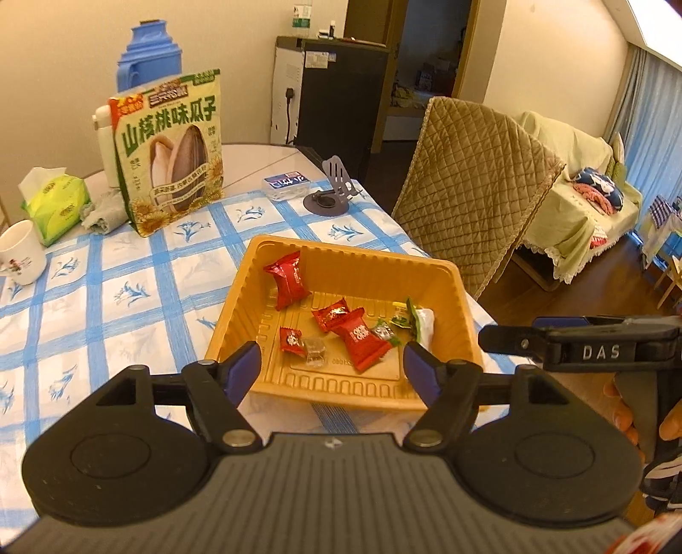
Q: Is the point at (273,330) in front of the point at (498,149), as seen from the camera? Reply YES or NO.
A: YES
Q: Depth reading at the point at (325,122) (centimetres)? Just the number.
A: 94.6
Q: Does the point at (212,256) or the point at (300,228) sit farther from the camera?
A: point at (300,228)
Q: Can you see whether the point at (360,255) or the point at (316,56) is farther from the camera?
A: point at (316,56)
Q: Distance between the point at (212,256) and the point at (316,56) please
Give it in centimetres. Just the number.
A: 70.5
